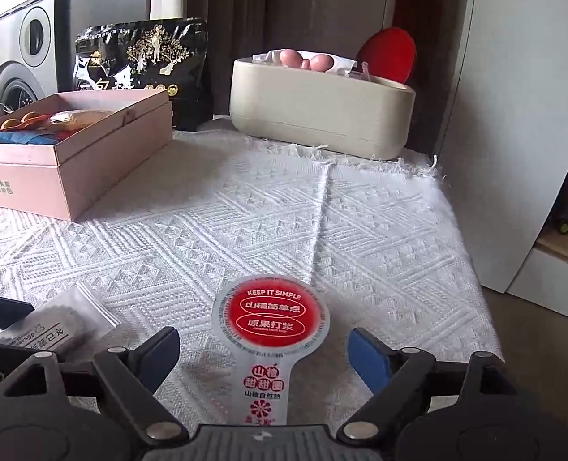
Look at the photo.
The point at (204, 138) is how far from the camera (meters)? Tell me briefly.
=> The z-distance from the camera to the point at (204, 138) is 0.409 meters.
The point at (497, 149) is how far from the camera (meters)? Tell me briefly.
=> The z-distance from the camera to the point at (497, 149) is 0.821 meters.
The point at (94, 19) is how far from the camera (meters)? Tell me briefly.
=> The z-distance from the camera to the point at (94, 19) is 0.578 meters.
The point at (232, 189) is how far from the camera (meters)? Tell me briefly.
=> The z-distance from the camera to the point at (232, 189) is 0.304 meters.
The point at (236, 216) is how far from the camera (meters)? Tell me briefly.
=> The z-distance from the camera to the point at (236, 216) is 0.268 meters.
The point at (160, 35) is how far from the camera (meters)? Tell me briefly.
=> The z-distance from the camera to the point at (160, 35) is 0.385 meters.
